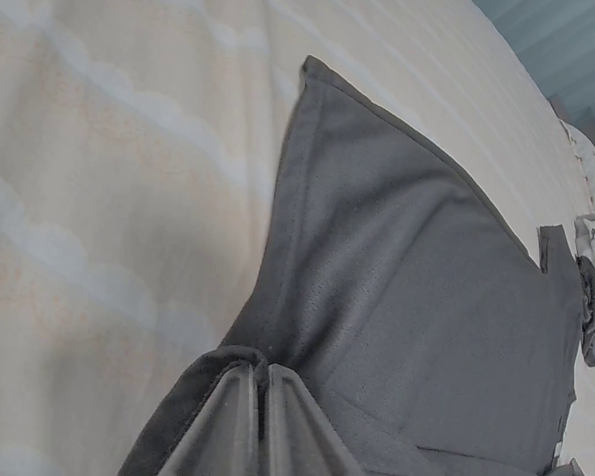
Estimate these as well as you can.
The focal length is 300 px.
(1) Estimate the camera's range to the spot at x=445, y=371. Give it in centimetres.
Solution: 18
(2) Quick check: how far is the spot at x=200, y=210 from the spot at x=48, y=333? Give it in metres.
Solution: 0.08
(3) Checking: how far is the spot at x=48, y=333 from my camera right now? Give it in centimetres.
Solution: 8
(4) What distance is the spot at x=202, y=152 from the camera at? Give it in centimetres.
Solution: 13
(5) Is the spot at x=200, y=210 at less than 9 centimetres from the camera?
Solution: No.
